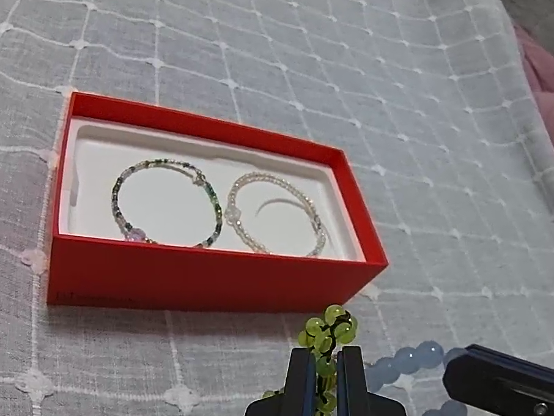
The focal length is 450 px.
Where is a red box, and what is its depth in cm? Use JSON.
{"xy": [210, 282], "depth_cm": 21.4}
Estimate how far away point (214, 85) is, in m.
0.371
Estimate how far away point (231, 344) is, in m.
0.232
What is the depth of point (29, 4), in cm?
29.7
